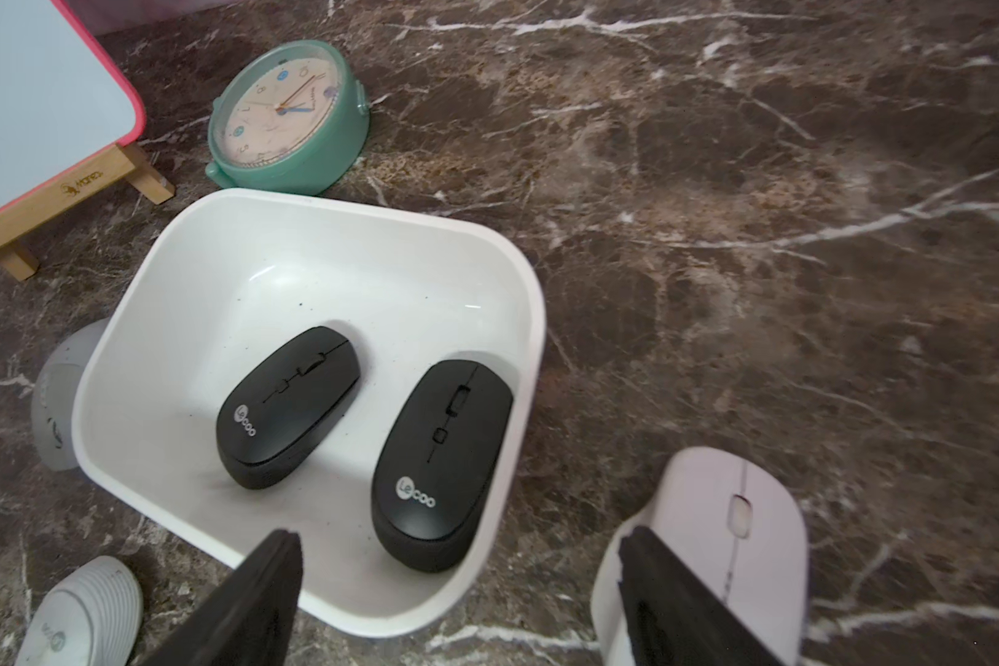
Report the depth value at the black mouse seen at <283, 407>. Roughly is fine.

Looking through the camera, the black mouse seen at <283, 407> is about 23 cm away.

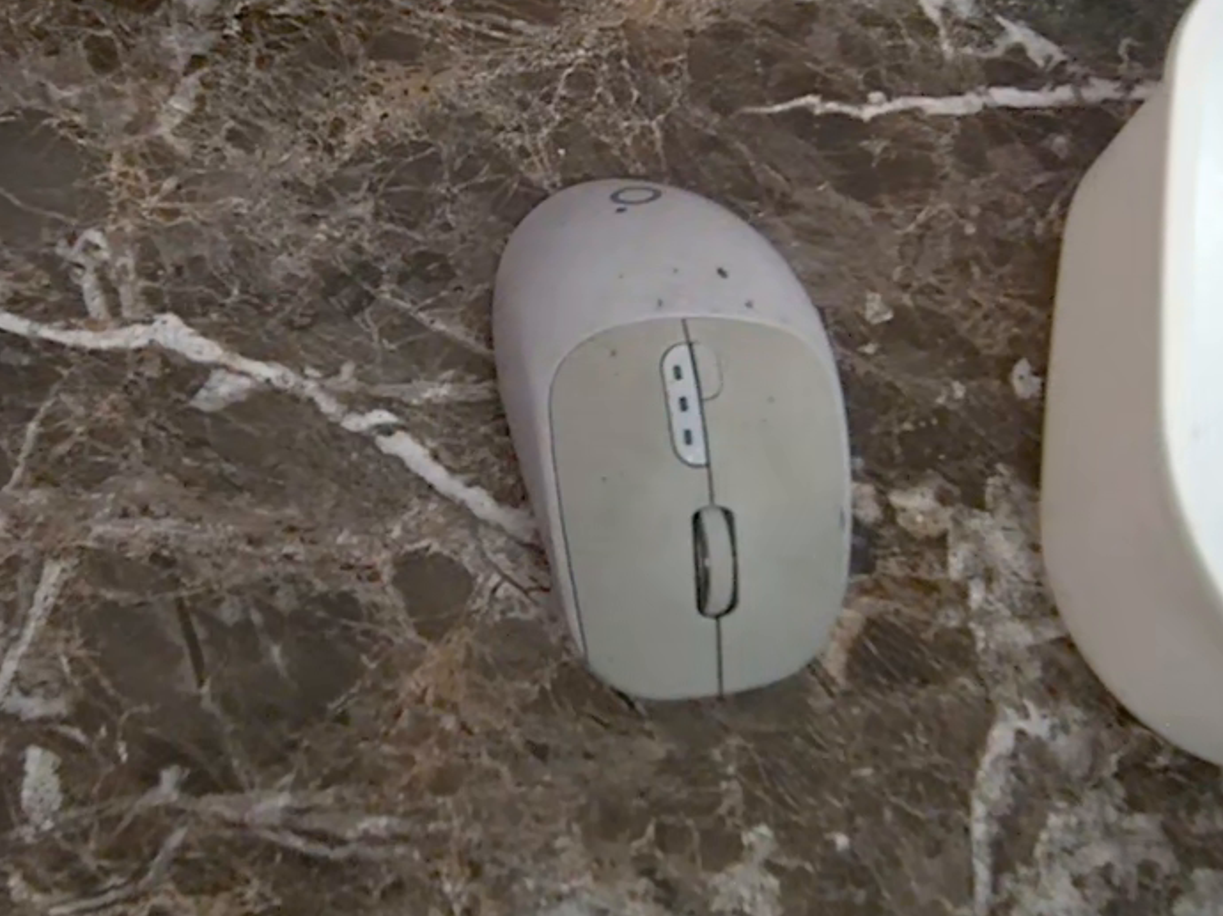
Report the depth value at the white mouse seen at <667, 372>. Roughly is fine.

Looking through the camera, the white mouse seen at <667, 372> is about 22 cm away.

